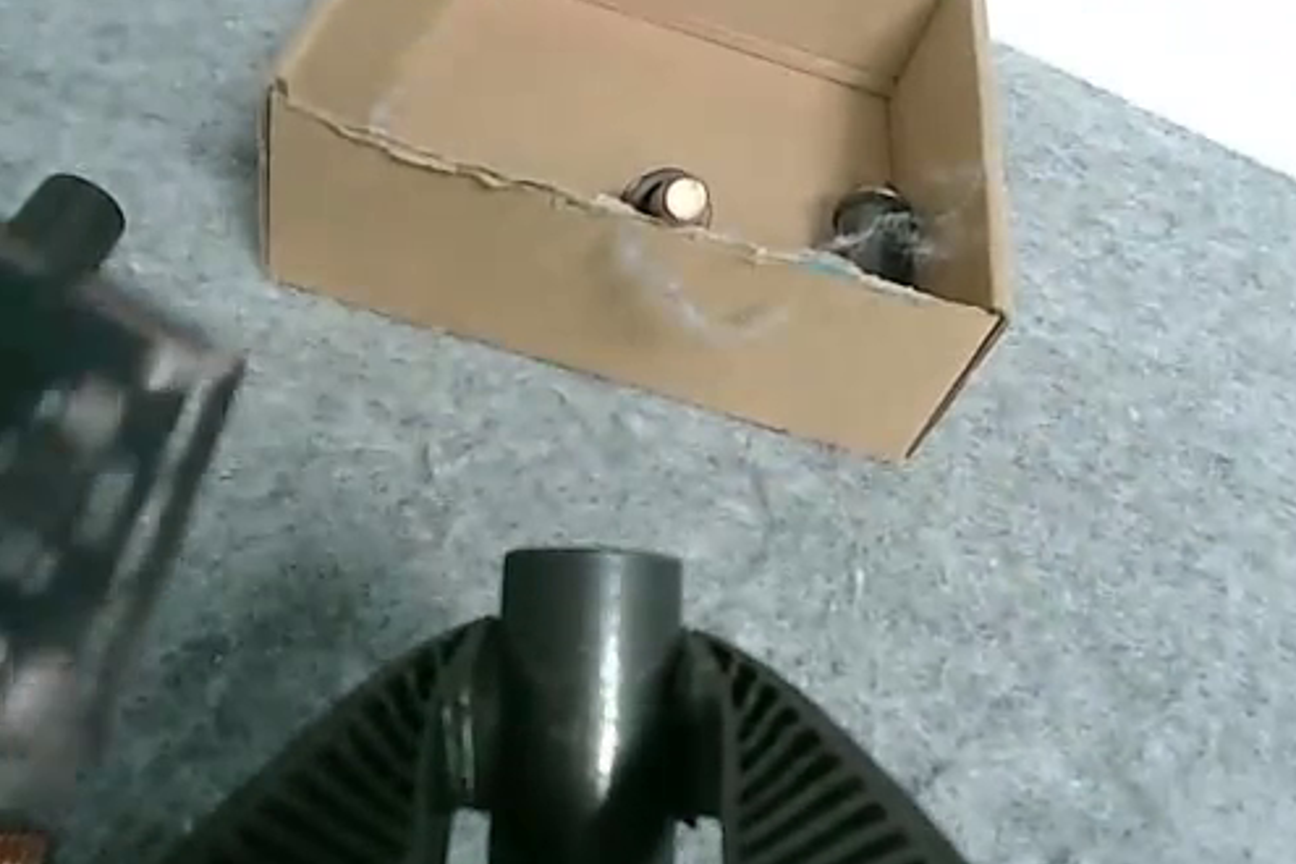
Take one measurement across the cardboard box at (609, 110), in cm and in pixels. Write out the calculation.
Physical size ≈ 14.9 cm
Edge pixels: (306, 16), (1004, 233)
Size in pixels = sqrt((1004 - 306)^2 + (233 - 16)^2) = 731 px
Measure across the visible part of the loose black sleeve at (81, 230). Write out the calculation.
Physical size ≈ 1.8 cm
Edge pixels: (33, 193), (109, 252)
Size in pixels = sqrt((109 - 33)^2 + (252 - 193)^2) = 96 px
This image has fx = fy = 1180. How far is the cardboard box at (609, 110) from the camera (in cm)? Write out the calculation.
Distance from the camera = focal length * physical size / size in pixels = 1180 * 14.9 / 731 = 24.1 cm
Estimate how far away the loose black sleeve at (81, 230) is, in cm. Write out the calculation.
Distance from the camera = focal length * physical size / size in pixels = 1180 * 1.8 / 96 = 22.1 cm
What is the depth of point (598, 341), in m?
0.253
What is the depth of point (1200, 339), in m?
0.336
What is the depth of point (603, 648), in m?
0.120
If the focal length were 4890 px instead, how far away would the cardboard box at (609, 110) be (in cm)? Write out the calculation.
Distance from the camera = focal length * physical size / size in pixels = 4890 * 14.9 / 731 = 99.7 cm
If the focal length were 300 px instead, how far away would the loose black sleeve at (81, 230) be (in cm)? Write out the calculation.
Distance from the camera = focal length * physical size / size in pixels = 300 * 1.8 / 96 = 5.6 cm
